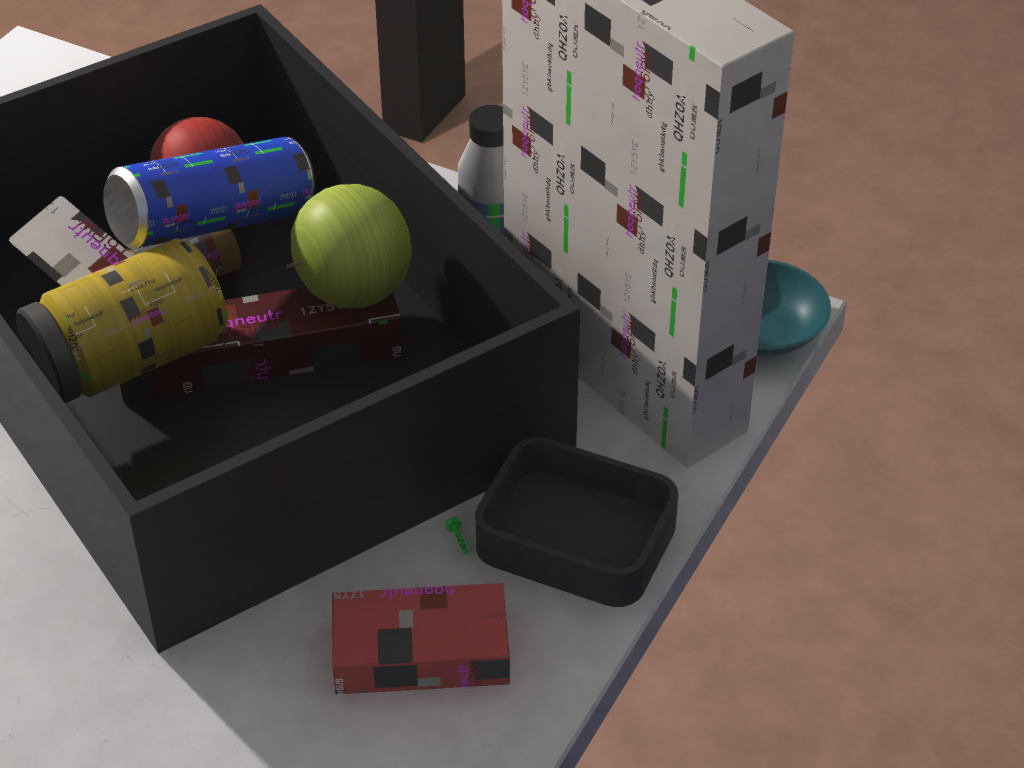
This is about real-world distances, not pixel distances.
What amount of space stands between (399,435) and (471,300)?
0.552 ft

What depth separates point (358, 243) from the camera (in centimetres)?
123.4

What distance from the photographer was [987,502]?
2405 mm

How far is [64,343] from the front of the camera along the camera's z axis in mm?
1183

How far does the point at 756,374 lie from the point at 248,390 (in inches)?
13.37

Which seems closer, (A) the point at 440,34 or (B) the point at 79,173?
(B) the point at 79,173

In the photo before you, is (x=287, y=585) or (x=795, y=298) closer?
(x=287, y=585)

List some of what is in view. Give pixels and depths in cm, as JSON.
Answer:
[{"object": "tray", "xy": [576, 521], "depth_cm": 120.2}, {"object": "can", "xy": [207, 191], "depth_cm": 124.4}]

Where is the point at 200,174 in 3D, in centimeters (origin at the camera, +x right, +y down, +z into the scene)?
(-20.0, -13.5, 124.4)

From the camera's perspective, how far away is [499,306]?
124.8 centimetres

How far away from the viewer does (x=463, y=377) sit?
1.144 m

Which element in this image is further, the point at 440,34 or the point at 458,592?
the point at 440,34

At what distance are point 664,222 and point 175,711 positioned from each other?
1.307 ft

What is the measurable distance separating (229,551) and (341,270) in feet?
0.708

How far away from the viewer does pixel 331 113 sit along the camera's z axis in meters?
1.356

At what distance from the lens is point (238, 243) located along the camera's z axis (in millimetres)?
1396

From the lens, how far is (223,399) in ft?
4.202

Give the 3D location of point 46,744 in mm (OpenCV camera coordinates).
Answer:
(-261, 202, 1088)
